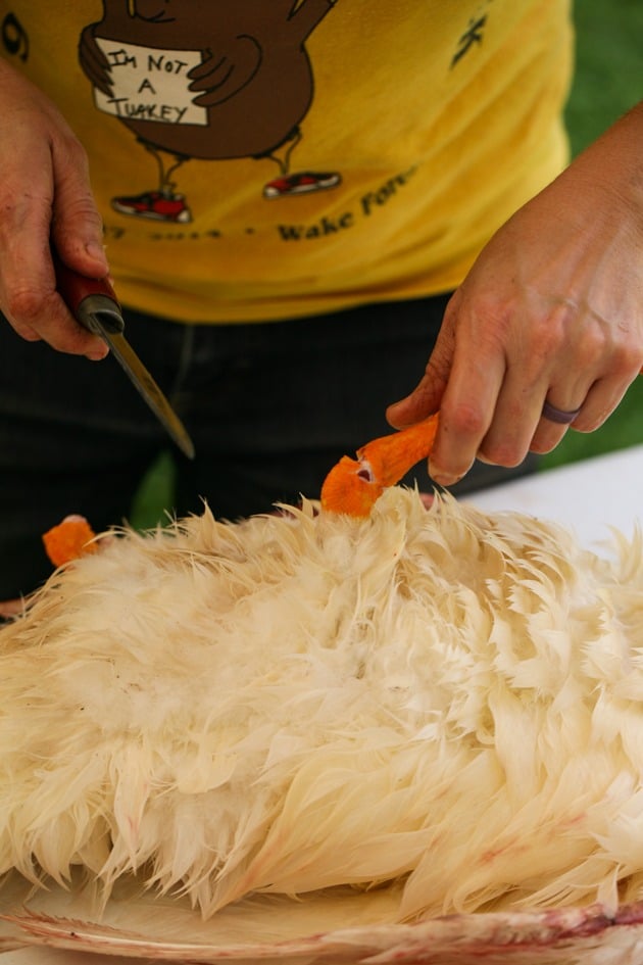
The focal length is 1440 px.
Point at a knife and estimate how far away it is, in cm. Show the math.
Position in the image: (111, 332)
Edges: (52, 252), (193, 456)
Size in pixels = √((193 − 52)² + (456 − 252)²) = 248 px
Real size ≈ 14.4 cm
Depth = focal length × real size ÷ size in pixels = 1440 × 14.4 ÷ 248 = 83.6 cm
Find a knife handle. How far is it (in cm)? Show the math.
Position in the image: (88, 298)
Edges: (51, 253), (120, 331)
Size in pixels = √((120 − 51)² + (331 − 253)²) = 104 px
Real size ≈ 6.0 cm
Depth = focal length × real size ÷ size in pixels = 1440 × 6.0 ÷ 104 = 83.1 cm
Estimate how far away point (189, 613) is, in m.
0.841
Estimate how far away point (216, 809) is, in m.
0.795
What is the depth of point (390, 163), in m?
1.013
